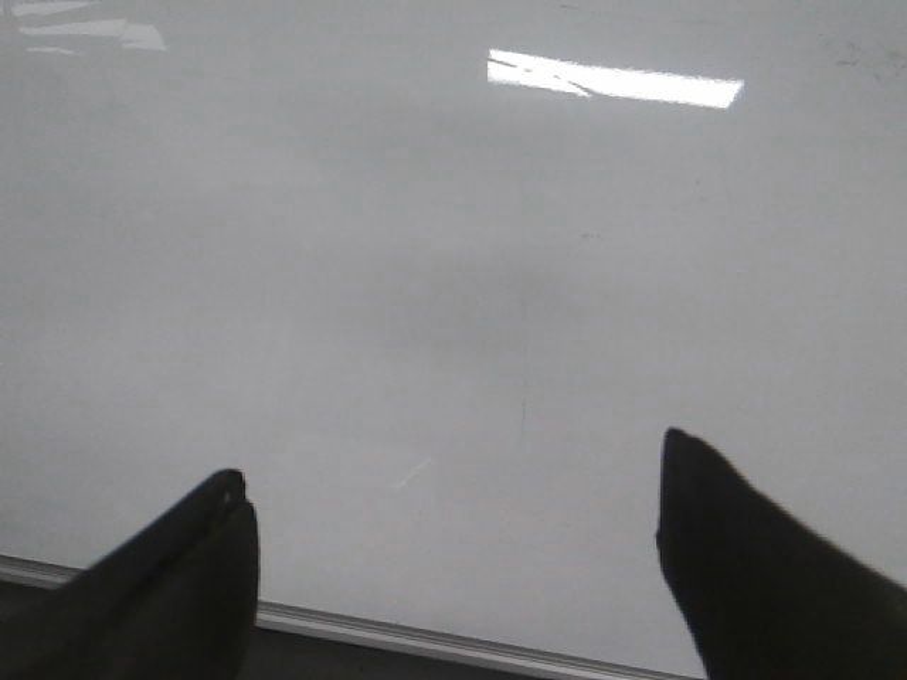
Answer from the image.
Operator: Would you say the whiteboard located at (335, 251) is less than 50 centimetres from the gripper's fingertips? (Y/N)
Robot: Y
